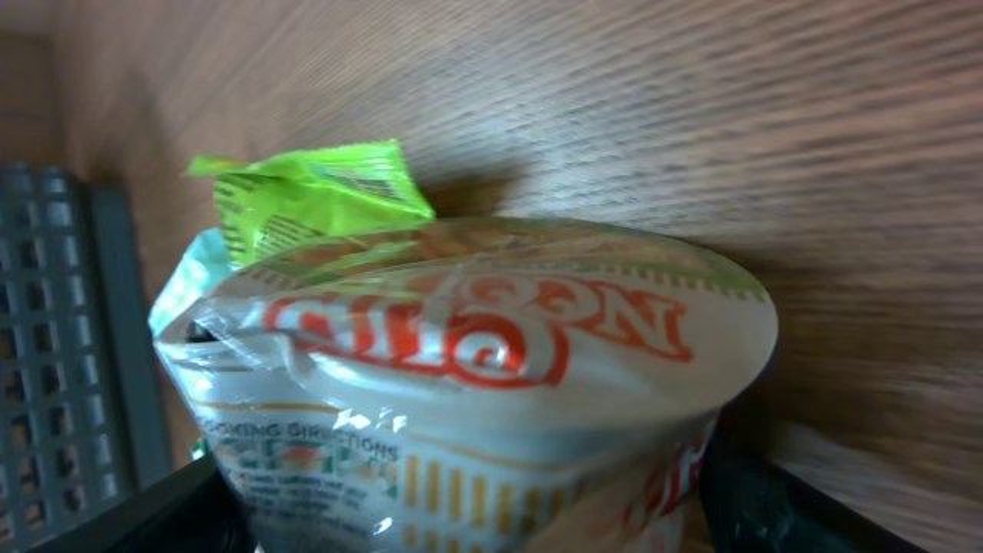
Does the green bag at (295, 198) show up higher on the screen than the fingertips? Yes.
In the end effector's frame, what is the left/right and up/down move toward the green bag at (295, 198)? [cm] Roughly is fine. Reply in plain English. Centering the claw on the green bag at (295, 198) means moving it 7 centimeters left and 2 centimeters up.
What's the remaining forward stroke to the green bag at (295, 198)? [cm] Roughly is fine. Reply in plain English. Ignoring sideways offset, the green bag at (295, 198) is ahead of the fingertips along the gripper's axis by 10 centimeters.
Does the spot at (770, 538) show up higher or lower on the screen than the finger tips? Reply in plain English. In the image, the spot at (770, 538) appears lower than the finger tips.
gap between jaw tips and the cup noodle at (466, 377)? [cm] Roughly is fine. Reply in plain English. The Euclidean distance from the gripper fingertips to the cup noodle at (466, 377) is 4 centimeters.
